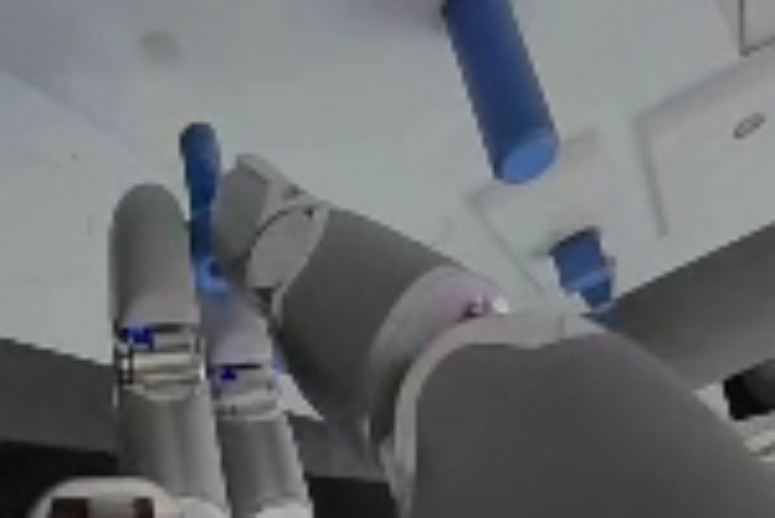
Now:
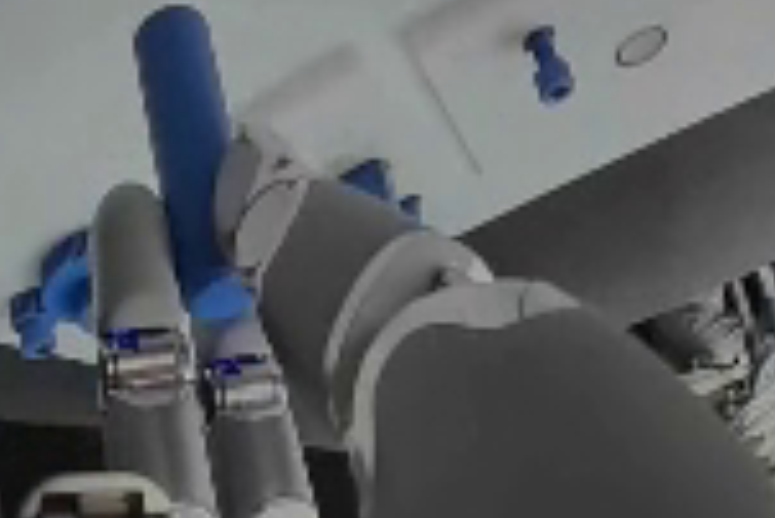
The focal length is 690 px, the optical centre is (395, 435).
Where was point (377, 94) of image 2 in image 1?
[607, 172]
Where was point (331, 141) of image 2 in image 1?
[559, 212]
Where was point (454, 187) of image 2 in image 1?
[644, 249]
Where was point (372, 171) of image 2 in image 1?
[589, 238]
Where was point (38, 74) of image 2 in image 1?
[330, 145]
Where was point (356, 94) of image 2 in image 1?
[592, 172]
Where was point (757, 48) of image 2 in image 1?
out of view
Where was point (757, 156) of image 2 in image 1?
out of view
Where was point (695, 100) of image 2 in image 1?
out of view
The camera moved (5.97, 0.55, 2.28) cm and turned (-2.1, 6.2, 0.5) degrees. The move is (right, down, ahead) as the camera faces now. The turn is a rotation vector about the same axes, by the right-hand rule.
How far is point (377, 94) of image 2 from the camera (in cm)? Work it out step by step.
Match in image 1: (607, 172)
Lens distortion: too large to triangulate
Depth ≈ 23.6 cm
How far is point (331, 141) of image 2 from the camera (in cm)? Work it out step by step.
Match in image 1: (559, 212)
Lens distortion: too large to triangulate
Depth ≈ 25.2 cm
